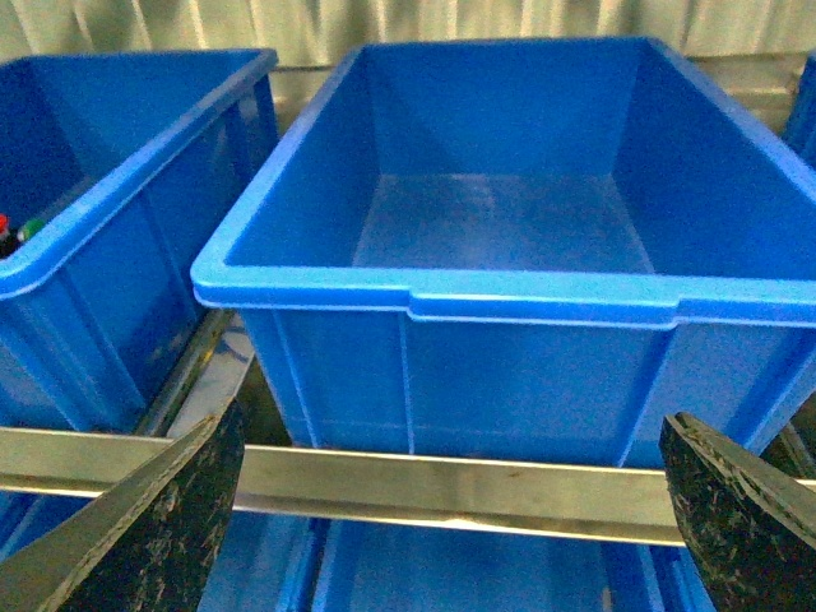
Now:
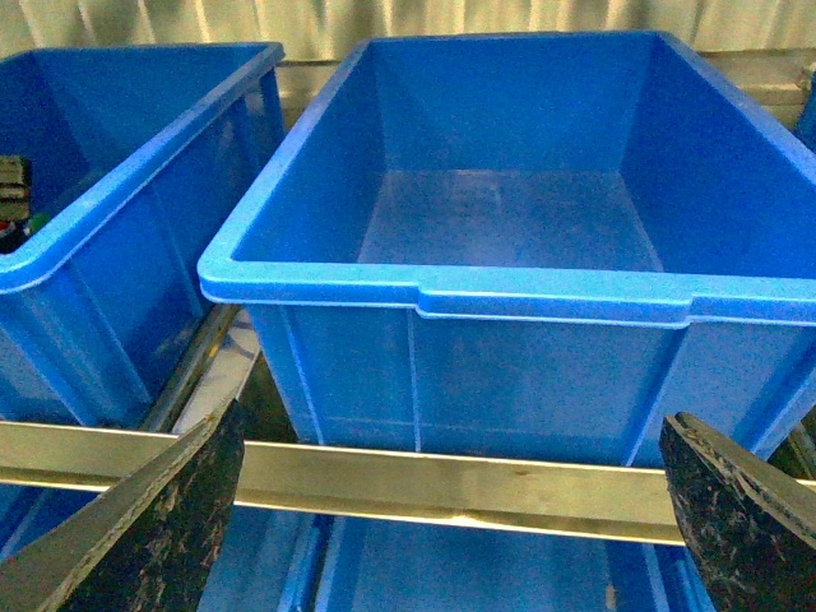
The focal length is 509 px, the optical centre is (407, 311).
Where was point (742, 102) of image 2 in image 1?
[730, 108]
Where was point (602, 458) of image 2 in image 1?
[595, 459]
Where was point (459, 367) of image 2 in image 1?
[452, 370]
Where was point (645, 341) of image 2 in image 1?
[635, 342]
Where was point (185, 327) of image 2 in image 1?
[179, 332]
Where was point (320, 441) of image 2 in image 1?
[314, 444]
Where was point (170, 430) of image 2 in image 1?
[164, 434]
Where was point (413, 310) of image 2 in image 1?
[405, 313]
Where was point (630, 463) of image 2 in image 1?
[622, 464]
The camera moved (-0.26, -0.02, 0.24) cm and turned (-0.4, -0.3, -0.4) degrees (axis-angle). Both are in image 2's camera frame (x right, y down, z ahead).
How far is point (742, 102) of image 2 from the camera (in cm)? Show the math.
In image 1: (730, 108)
Lens distortion: small
Corrected for the turn = (730, 108) rotated by (0.4, 0.3, 0.4) degrees = (736, 105)
Parallax in x = 736 - 742 = -6 px, too small to triangulate
Estimated depth ≈ 39.6 cm
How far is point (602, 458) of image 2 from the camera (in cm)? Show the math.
In image 1: (595, 459)
Lens distortion: small
Corrected for the turn = (595, 459) rotated by (0.4, 0.3, 0.4) degrees = (597, 457)
Parallax in x = 597 - 602 = -5 px, too small to triangulate
Estimated depth ≈ 33.2 cm
